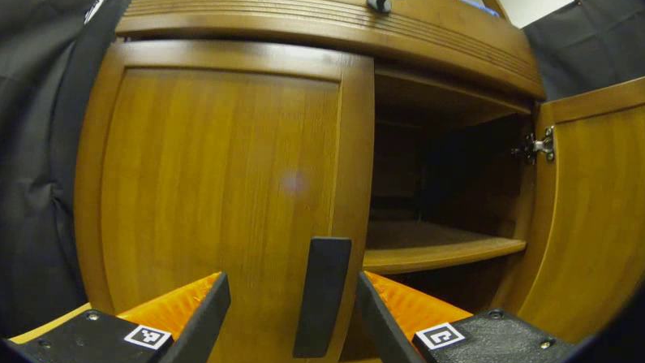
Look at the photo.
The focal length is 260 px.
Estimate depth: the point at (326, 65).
21.6 centimeters

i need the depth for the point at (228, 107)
20.1 centimeters

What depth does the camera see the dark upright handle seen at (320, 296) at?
20.1 centimeters

